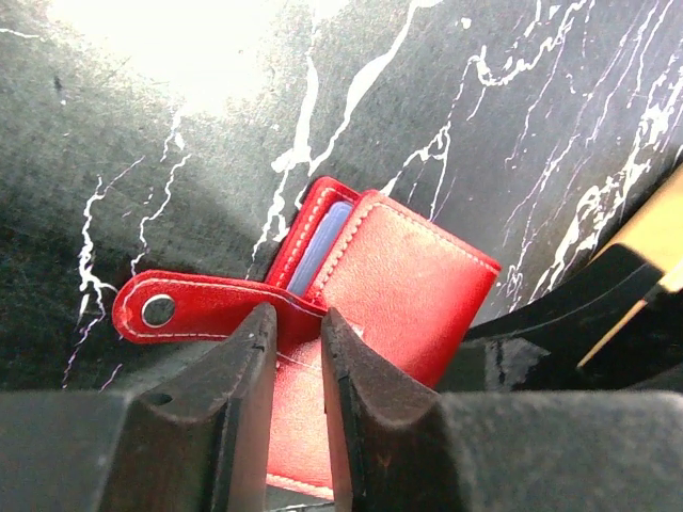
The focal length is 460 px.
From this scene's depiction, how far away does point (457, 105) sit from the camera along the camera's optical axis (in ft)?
0.570

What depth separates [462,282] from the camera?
168 millimetres

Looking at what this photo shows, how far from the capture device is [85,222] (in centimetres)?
10.6

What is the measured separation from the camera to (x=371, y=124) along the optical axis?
151mm

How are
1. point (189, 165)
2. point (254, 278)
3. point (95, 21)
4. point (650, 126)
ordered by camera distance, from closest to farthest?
point (95, 21) → point (189, 165) → point (254, 278) → point (650, 126)

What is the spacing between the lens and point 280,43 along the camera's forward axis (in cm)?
12.0

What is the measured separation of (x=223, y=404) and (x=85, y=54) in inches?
3.08

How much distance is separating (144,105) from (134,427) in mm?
89

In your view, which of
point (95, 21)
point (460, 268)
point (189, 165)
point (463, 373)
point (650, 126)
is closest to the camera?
point (95, 21)

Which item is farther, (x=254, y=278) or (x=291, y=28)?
(x=254, y=278)

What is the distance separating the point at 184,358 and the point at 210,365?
0.053 m

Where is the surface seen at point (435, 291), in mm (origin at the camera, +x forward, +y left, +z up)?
(164, -33, -12)

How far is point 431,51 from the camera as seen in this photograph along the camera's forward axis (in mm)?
155

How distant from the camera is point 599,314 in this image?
175 mm

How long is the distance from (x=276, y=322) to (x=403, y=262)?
47 mm

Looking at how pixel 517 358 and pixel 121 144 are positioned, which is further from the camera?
pixel 517 358

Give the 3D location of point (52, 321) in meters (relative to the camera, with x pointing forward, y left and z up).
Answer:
(0.109, 0.072, -0.016)

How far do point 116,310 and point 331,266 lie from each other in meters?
0.064

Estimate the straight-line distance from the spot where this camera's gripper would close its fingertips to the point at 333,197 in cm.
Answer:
4.0

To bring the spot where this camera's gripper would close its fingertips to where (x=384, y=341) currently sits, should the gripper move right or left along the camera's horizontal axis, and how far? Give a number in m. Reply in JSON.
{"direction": "right", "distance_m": 0.029}

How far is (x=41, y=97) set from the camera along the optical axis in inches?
3.57

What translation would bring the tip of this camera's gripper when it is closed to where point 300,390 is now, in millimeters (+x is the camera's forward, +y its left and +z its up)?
(3, -1, -26)

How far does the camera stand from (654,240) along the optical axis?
299mm

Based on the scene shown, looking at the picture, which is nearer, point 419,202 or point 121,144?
point 121,144

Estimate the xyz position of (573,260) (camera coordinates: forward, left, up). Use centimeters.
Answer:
(30.2, -14.6, -0.3)

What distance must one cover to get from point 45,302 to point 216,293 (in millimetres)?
44

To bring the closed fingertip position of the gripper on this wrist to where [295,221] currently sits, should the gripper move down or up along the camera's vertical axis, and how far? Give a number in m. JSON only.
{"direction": "up", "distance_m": 0.030}
